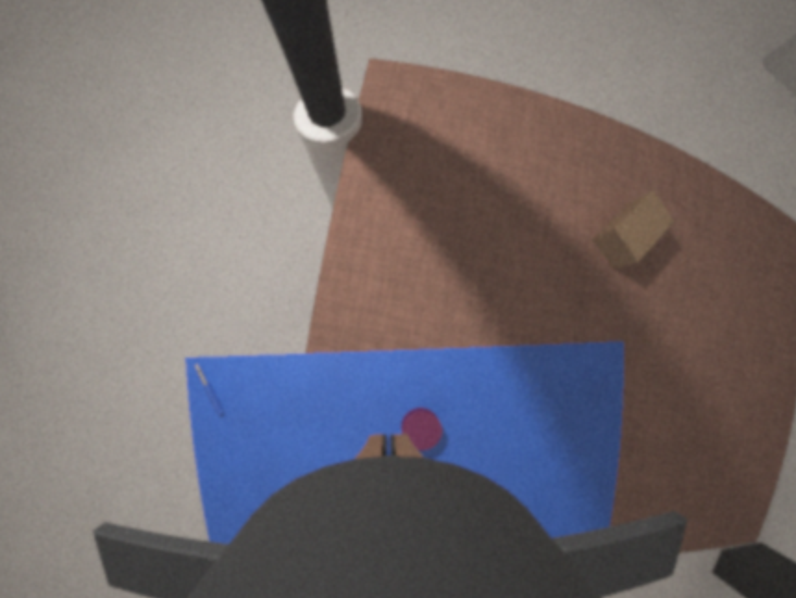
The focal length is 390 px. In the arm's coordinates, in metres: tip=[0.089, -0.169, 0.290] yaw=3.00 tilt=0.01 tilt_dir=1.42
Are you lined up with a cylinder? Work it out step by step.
Cylinder: pixel (422, 428)
Where the gripper would land: (387, 373)
Error right in the picture ≈ 0.041 m
Error up in the picture ≈ -0.063 m
Picture right, in the arm's axes = (cos(yaw), sin(yaw)) = (cos(3.00), sin(3.00)) = (-0.990, 0.141)
Picture up, in the arm's axes = (-sin(yaw), cos(yaw)) = (-0.141, -0.990)
Move = error right × picture right + error up × picture up = 0.041 × (-0.990, 0.141) + (-0.063) × (-0.141, -0.990) = (-0.032, 0.068) m
New position = tip + move = (0.089, -0.169) + (-0.032, 0.068) = (0.057, -0.101) m
Length of the move = √((-0.032)² + 0.068²) = 0.075 m
Lined up (within 0.02 m)? 0.075 ≥ 0.02, so no
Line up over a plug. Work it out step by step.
Plug: pixel (210, 391)
Where the gripper would land: (387, 373)
Error right in the picture ≈ -0.226 m
Error up in the picture ≈ -0.020 m
Picture right, in the arm's axes = (cos(yaw), sin(yaw)) = (cos(3.00), sin(3.00)) = (-0.990, 0.141)
Picture up, in the arm's axes = (-sin(yaw), cos(yaw)) = (-0.141, -0.990)
Move = error right × picture right + error up × picture up = -0.226 × (-0.990, 0.141) + (-0.020) × (-0.141, -0.990) = (0.227, -0.012) m
New position = tip + move = (0.089, -0.169) + (0.227, -0.012) = (0.316, -0.181) m
Length of the move = √(0.227² + (-0.012)²) = 0.227 m
Lined up already (within 0.02 m)? 0.227 ≥ 0.02, so no
